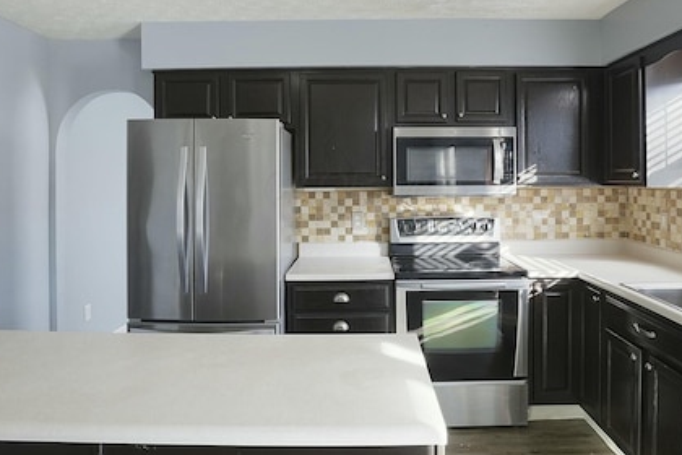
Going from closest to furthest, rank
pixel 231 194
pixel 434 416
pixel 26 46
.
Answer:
pixel 434 416 → pixel 231 194 → pixel 26 46

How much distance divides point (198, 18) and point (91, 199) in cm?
191

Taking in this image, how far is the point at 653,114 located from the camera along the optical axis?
98.9 inches

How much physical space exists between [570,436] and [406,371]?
198 cm

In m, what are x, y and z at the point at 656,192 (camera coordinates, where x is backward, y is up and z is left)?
(-2.89, 0.22, -1.98)

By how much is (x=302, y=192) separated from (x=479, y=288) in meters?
1.35

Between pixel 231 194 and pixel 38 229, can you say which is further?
pixel 38 229

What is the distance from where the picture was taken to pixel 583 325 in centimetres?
274

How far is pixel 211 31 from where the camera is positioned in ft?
9.54

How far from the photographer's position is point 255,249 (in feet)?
8.45

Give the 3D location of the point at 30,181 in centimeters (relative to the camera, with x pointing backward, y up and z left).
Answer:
(-330, 32, 207)

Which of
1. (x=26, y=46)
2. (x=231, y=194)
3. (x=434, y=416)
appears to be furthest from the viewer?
(x=26, y=46)

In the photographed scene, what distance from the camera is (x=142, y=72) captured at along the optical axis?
336cm

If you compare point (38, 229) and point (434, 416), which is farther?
point (38, 229)

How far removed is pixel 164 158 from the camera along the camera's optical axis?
8.40 feet

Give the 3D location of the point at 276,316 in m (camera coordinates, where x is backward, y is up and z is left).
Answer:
(-2.62, -0.46, 0.33)

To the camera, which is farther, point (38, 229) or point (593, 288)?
point (38, 229)

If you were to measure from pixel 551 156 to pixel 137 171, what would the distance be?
244cm

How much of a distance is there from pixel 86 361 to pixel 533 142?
104 inches

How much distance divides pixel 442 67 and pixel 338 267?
55.1 inches

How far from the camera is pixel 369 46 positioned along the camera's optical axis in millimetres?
2880

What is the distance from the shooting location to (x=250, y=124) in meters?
2.52

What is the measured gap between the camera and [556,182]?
9.75 ft
